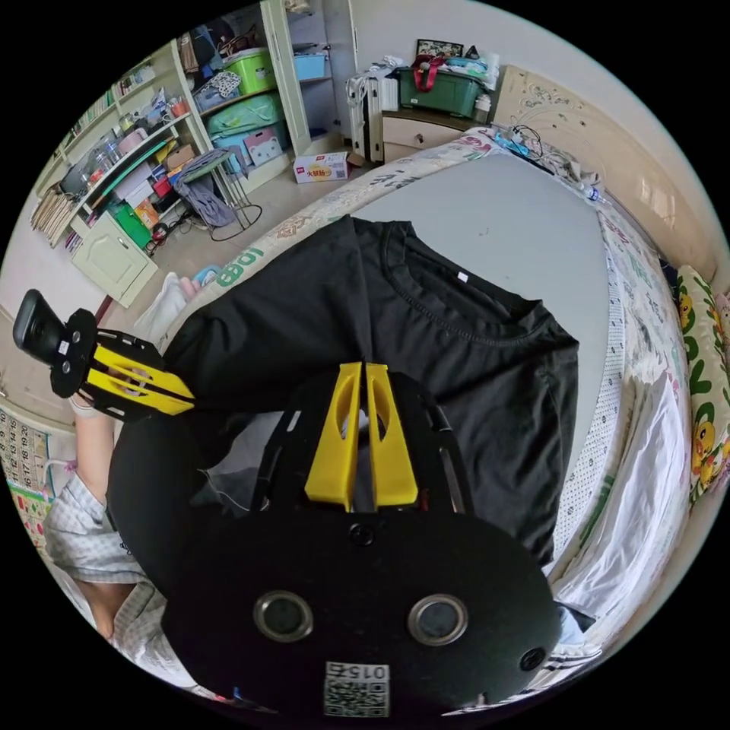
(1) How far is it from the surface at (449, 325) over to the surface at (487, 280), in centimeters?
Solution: approx. 11.5 cm
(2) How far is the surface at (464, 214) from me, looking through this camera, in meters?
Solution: approx. 0.321 m
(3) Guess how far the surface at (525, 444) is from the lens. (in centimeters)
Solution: approx. 18.1 cm
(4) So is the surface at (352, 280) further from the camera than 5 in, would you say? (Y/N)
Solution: Y
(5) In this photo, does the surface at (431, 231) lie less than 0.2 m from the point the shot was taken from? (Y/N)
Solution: N
